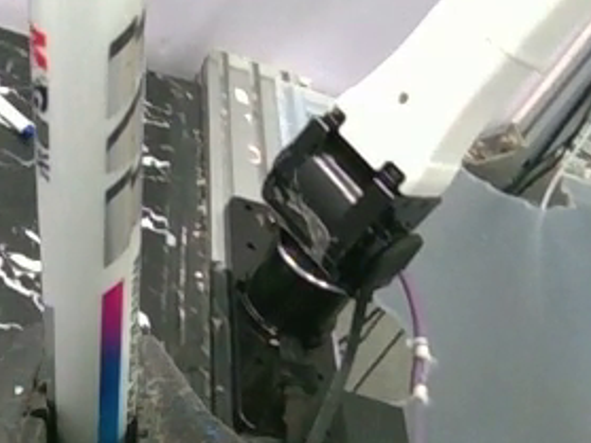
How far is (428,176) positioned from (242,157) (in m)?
0.246

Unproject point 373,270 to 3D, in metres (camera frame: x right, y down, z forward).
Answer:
(0.041, 0.027, 0.532)

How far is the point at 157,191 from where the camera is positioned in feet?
2.131

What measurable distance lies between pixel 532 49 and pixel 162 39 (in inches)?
15.40

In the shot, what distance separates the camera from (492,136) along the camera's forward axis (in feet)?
2.840

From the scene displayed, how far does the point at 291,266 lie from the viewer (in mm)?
560

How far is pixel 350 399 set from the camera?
587mm

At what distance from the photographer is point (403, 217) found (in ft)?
1.709

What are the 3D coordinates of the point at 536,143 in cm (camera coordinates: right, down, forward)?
(20.5, -6.8, 86.4)

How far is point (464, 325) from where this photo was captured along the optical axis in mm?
700

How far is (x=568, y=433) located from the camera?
669mm

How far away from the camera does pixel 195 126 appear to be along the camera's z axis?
73.0 cm

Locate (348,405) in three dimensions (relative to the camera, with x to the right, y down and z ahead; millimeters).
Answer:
(30, 114, 583)

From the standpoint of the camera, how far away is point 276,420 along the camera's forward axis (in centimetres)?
54.2
